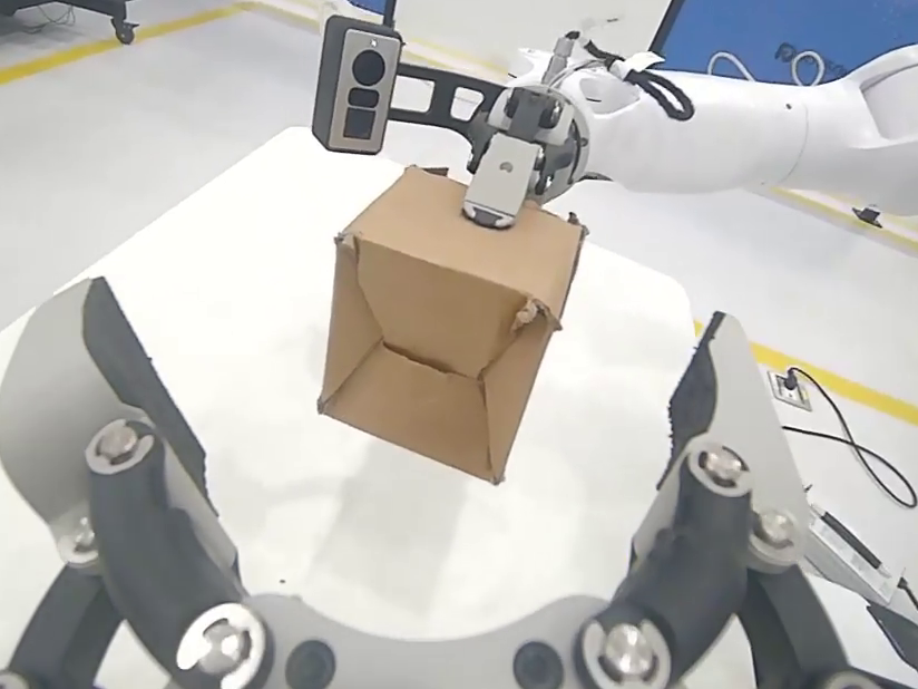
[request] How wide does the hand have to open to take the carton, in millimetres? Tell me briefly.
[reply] roughly 74 millimeters
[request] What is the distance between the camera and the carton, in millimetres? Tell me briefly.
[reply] Around 180 millimeters.
